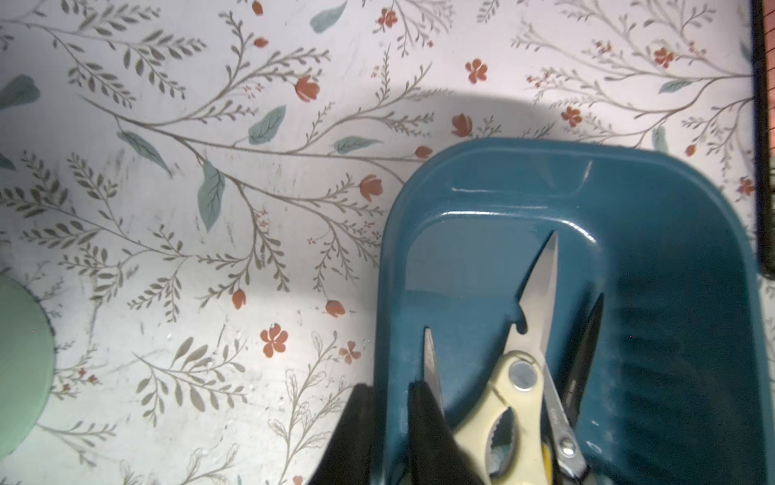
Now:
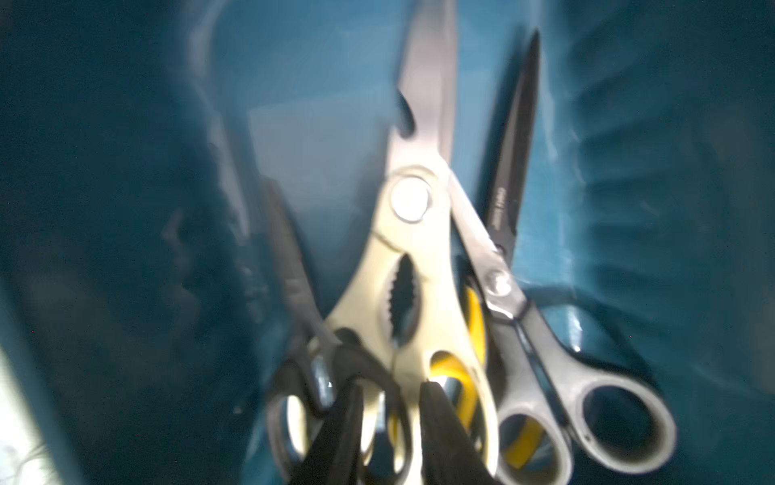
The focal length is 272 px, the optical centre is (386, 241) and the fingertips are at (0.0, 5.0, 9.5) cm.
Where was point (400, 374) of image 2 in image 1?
out of view
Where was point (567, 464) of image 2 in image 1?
out of view
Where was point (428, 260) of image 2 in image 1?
[527, 419]
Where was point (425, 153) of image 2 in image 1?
[532, 347]
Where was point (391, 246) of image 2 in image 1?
[502, 400]
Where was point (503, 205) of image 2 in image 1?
[574, 392]
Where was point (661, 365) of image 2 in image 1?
out of view
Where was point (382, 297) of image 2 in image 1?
[489, 435]
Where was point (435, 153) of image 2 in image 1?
[538, 349]
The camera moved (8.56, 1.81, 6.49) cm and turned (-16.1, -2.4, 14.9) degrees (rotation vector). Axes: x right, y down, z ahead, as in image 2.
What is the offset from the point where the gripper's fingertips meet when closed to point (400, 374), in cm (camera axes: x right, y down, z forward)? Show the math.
Match in image 1: out of view, so can't triangulate
Estimated depth ≈ 9.5 cm
Right of the camera ≈ 0.5 cm
Down from the camera ≈ 4.3 cm
From the fingertips = (right, down, depth) - fingertips = (0.5, 4.3, 9.5) - (0.0, 5.0, 9.5) = (0.5, -0.7, 0.0) cm
Between the fingers? yes
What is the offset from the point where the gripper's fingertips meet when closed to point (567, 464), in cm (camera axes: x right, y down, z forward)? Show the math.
Match in image 1: out of view, so can't triangulate
Estimated depth ≈ 9.6 cm
Right of the camera ≈ 6.4 cm
Down from the camera ≈ 7.4 cm
From the fingertips = (right, down, depth) - fingertips = (6.4, 7.4, 9.6) - (0.0, 5.0, 9.5) = (6.4, 2.4, 0.1) cm
Between the fingers? no
